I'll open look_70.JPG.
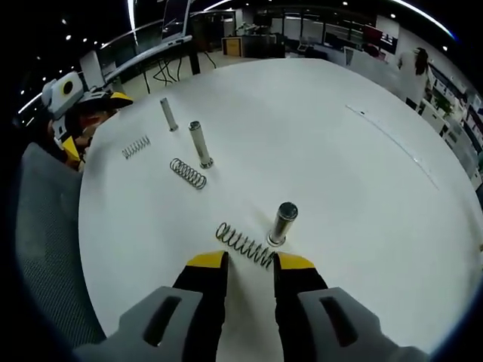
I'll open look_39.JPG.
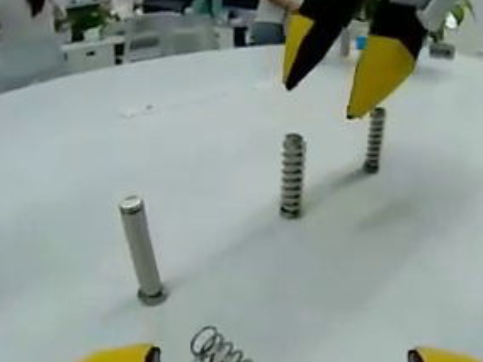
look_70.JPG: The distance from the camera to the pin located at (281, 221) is 9 cm.
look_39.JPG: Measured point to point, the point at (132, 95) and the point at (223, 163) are 38 cm apart.
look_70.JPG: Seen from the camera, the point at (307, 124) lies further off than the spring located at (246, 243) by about 10 cm.
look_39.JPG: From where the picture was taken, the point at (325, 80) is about 71 cm away.
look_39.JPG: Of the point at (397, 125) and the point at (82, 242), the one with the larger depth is the point at (397, 125).
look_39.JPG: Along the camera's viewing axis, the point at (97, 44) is 269 cm out.
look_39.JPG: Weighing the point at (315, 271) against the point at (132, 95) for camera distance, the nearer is the point at (315, 271).
